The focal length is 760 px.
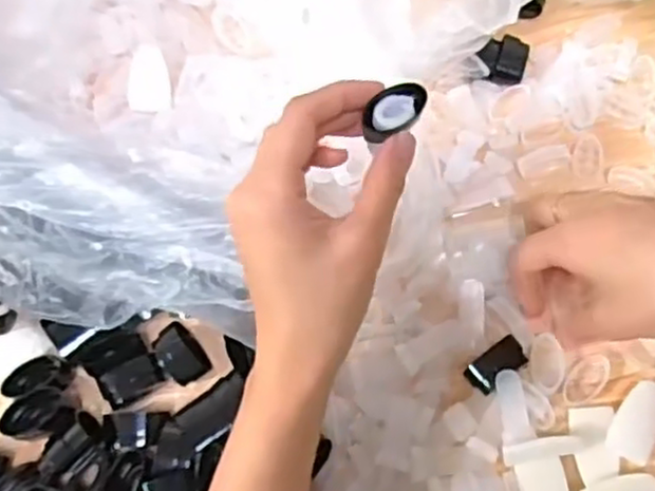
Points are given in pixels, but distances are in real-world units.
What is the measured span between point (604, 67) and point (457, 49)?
0.11 metres

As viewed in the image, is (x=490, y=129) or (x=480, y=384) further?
(x=490, y=129)

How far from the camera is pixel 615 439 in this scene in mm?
380

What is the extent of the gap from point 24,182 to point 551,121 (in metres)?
0.31

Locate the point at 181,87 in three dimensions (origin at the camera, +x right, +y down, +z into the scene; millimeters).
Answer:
(-92, -101, 494)

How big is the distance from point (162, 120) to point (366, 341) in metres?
0.19

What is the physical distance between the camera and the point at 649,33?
505 mm

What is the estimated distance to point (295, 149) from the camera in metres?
0.33

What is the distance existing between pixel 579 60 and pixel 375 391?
251 mm

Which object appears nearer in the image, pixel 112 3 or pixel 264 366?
pixel 264 366

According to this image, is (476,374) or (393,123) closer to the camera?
(393,123)

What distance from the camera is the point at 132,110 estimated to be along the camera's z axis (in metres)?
0.49

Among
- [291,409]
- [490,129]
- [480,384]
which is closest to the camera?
[291,409]

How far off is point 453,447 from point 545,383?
0.06 metres

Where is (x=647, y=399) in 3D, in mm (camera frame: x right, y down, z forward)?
(170, 82, 387)

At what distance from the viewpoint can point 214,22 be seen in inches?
20.32

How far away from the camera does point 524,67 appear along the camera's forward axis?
18.92 inches

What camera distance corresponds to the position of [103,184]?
42.2 centimetres

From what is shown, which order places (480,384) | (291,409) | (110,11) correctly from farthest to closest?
(110,11), (480,384), (291,409)

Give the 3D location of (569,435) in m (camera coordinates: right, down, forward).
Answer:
(0.127, 0.100, 0.386)

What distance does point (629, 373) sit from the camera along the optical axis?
1.314ft

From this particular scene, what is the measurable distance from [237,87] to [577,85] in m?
0.22

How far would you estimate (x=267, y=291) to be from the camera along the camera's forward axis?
1.101 ft
